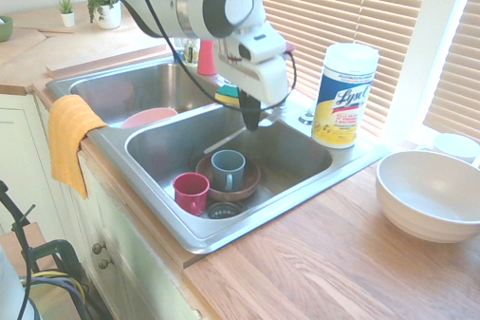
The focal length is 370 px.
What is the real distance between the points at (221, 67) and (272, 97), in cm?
16.7
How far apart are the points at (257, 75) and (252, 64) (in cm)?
3.7
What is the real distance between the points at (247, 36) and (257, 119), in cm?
18.6
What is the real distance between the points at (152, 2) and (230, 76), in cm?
22.4
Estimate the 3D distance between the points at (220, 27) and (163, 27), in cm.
9.5
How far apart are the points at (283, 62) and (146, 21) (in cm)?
22.5
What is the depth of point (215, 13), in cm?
49.9
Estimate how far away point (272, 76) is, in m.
0.598
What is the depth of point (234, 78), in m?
0.703
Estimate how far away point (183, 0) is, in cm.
51.1
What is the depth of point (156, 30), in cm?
57.2
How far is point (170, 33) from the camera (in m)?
0.564
